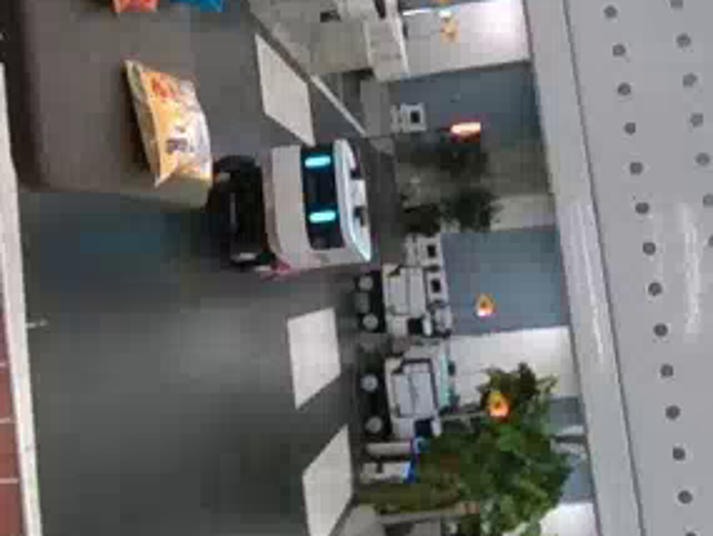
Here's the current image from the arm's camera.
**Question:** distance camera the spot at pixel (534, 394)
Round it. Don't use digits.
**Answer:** eight hundred three centimetres

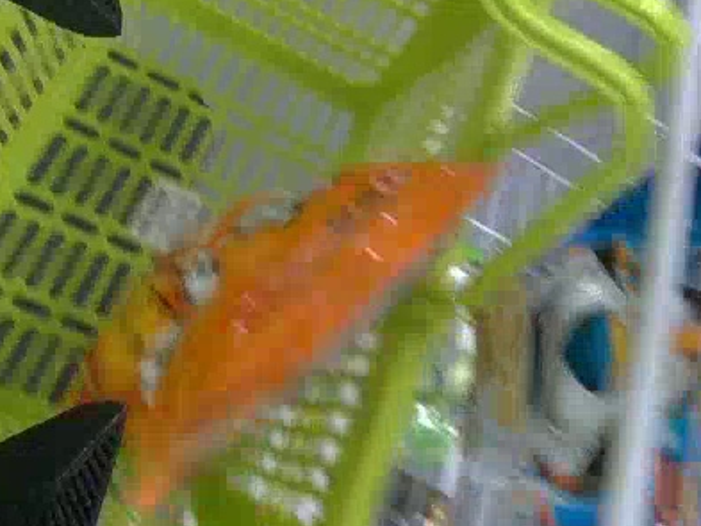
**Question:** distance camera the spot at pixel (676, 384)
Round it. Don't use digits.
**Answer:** thirty-eight centimetres

